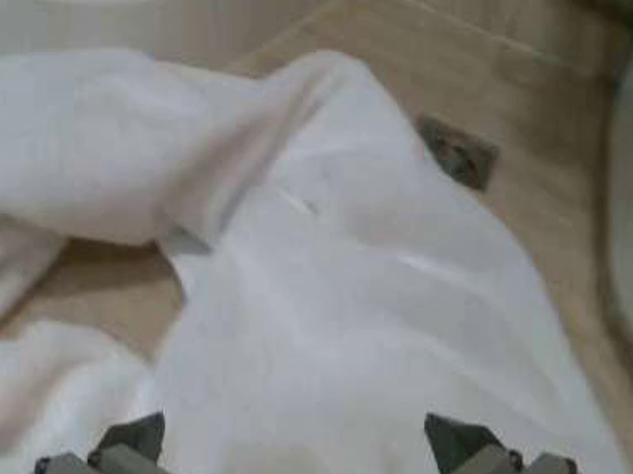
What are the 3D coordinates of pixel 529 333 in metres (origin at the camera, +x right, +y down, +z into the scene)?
(0.147, 0.051, 0.390)

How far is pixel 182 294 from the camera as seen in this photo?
1.260 ft

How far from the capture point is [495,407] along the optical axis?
1.108ft

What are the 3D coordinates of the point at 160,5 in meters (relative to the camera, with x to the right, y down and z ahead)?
(-0.158, -0.177, 0.553)

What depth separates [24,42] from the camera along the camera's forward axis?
1.563 feet

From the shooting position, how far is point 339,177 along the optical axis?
41.4 cm

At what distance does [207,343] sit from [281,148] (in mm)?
151

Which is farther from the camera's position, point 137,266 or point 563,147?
point 563,147

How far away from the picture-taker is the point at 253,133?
0.41 metres

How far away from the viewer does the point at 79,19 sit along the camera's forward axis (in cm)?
49.8

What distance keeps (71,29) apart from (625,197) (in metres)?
0.48

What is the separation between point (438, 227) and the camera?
0.42 meters

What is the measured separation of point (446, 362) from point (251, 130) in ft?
0.61

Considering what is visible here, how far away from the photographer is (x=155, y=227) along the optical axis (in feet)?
1.28

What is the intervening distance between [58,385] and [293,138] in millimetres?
224

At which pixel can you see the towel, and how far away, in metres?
[281, 289], 0.350 metres

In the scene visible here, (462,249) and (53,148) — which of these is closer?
(53,148)

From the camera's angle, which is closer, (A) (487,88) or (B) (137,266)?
(B) (137,266)
